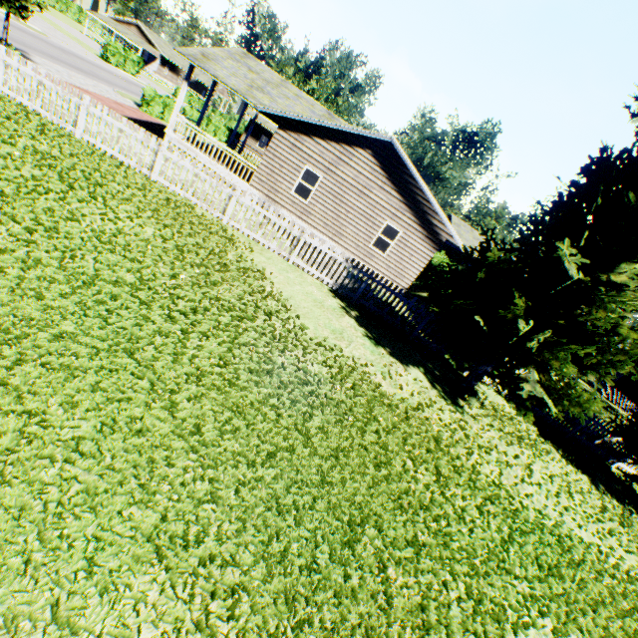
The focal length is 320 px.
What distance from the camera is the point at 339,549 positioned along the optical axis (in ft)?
11.0

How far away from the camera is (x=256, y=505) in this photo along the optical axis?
324 centimetres

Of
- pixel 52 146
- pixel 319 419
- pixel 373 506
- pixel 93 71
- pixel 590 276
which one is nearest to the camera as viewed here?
pixel 373 506

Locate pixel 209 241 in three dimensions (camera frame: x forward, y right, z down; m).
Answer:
(8.02, -2.74, -1.94)

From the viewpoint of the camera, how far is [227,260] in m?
7.85

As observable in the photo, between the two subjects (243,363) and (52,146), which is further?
(52,146)

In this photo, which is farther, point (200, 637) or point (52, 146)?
point (52, 146)

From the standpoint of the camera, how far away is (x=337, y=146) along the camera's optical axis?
619 inches

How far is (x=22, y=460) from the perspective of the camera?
245 cm

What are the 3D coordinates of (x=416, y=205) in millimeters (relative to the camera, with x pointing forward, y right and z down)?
(16219, 4942, -5753)

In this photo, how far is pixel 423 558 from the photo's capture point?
3902 millimetres

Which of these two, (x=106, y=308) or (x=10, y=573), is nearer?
(x=10, y=573)

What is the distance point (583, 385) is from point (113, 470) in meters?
43.8

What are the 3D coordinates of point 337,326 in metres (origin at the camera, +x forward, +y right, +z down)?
(8.38, 0.48, 0.20)

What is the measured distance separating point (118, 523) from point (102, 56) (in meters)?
56.4

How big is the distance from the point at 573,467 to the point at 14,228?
1463 cm

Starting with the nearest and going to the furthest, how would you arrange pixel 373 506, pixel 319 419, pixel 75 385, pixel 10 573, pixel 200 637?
pixel 10 573
pixel 200 637
pixel 75 385
pixel 373 506
pixel 319 419

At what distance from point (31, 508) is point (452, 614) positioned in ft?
13.6

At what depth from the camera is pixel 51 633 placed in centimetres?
188

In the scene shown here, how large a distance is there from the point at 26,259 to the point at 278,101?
16537 millimetres

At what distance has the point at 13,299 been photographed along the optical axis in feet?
11.7

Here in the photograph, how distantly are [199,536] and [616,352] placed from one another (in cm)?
901

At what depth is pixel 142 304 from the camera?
184 inches
